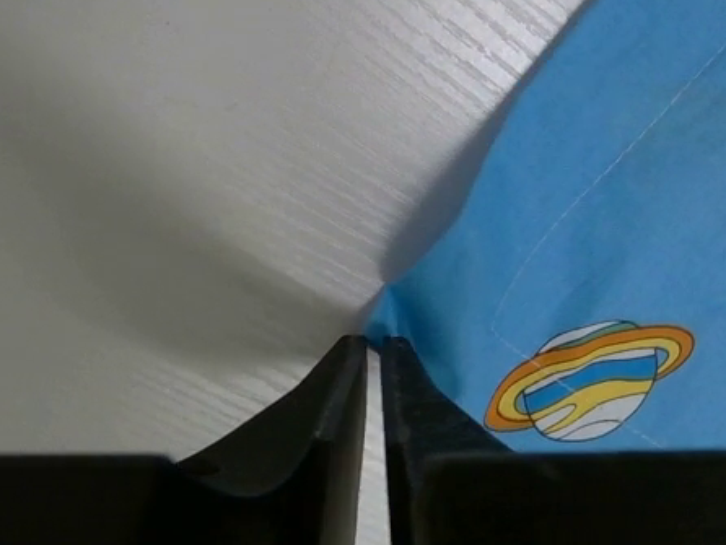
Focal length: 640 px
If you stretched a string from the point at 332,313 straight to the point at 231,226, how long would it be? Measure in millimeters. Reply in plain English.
The vector from the point at 332,313 to the point at 231,226 has a length of 30 millimeters.
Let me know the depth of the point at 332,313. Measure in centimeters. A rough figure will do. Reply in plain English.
In this image, the depth of the point at 332,313 is roughly 15 centimeters.
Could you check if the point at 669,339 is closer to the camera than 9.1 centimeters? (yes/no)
no
